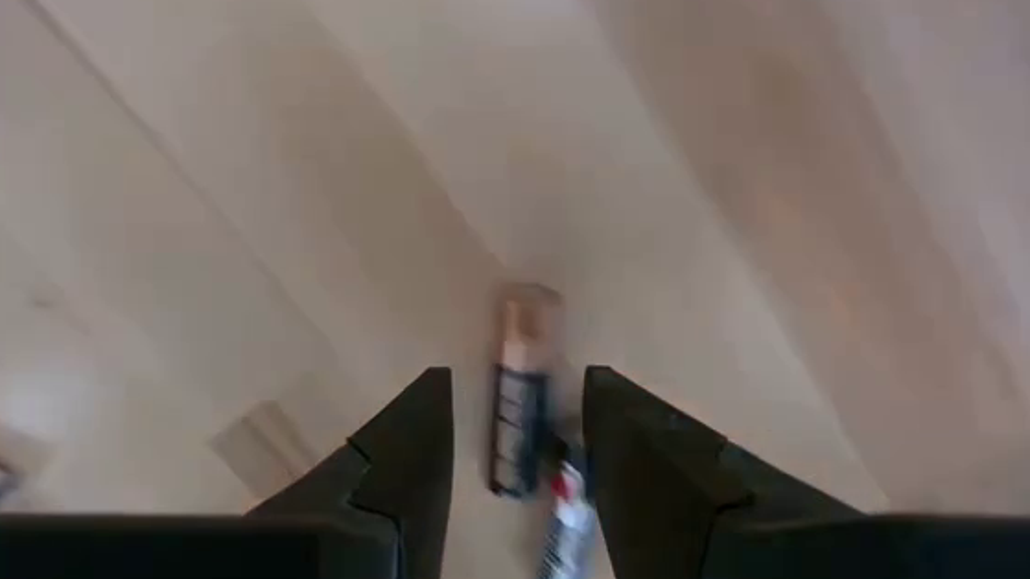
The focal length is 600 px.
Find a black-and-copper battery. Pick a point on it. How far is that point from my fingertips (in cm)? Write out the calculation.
Where the fingertips would meet: pixel (514, 398), depth: about 10.9 cm
Black-and-copper battery: pixel (531, 305), depth: about 13.3 cm
Ahead = object depth - fingertip depth = 13.3 - 10.9 = 2.4 cm
Right of the fingertips: about 0.6 cm
Down from the fingertips: about -1.7 cm
Straight-line distance = sqrt(ahead^2 + right^2 + down^2) = sqrt(2.4^2 + 0.6^2 + (-1.7)^2) = 3.0 cm
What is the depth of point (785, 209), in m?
0.124
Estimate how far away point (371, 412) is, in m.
0.144
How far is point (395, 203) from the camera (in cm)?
12.8
